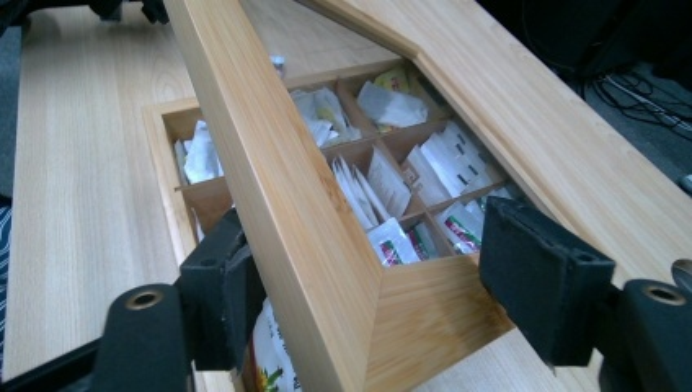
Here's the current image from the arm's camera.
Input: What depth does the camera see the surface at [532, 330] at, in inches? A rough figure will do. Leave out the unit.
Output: 3
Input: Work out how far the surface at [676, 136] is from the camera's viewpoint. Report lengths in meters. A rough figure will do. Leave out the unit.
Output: 1.48
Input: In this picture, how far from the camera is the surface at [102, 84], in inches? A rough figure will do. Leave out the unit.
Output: 14
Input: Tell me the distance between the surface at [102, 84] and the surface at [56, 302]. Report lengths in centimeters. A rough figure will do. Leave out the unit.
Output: 23
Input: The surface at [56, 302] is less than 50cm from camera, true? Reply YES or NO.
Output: YES.
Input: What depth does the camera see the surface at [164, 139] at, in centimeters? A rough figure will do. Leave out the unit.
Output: 24
